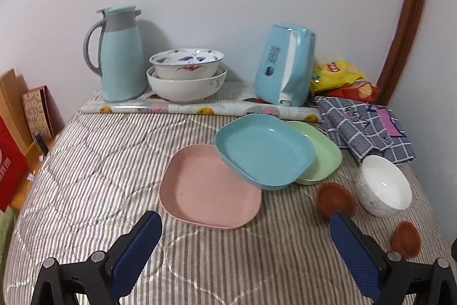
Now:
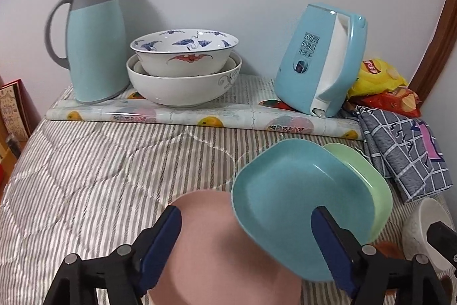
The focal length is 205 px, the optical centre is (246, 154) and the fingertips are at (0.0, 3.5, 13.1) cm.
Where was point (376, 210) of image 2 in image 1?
[324, 162]
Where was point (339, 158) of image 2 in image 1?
[290, 126]
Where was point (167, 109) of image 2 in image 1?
[176, 104]
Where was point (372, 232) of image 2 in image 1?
[319, 175]
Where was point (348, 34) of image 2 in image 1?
[296, 43]
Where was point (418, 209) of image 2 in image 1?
[362, 161]
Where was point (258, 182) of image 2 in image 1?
[233, 139]
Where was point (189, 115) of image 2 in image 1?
[191, 107]
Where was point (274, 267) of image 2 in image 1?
[245, 188]
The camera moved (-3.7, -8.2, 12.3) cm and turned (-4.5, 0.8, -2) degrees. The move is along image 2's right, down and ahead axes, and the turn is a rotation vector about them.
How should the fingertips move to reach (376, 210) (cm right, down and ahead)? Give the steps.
In image 1: (324, 162)
Lens distortion: too large to triangulate
Estimated depth: about 24.4 cm
Right of the camera: about 18.8 cm
Down from the camera: about 8.1 cm
From the fingertips = (right, down, depth) - fingertips = (18.8, 8.1, 24.4) - (0.0, 3.5, 13.1) = (18.8, 4.6, 11.3) cm
Between the fingers? no
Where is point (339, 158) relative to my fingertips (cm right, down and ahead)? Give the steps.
In image 1: (290, 126)
Lens distortion: too large to triangulate
Estimated depth: about 29.5 cm
Right of the camera: about 14.5 cm
Down from the camera: about 0.6 cm
From the fingertips = (right, down, depth) - fingertips = (14.5, 0.6, 29.5) - (0.0, 3.5, 13.1) = (14.5, -2.9, 16.4) cm
Between the fingers? no
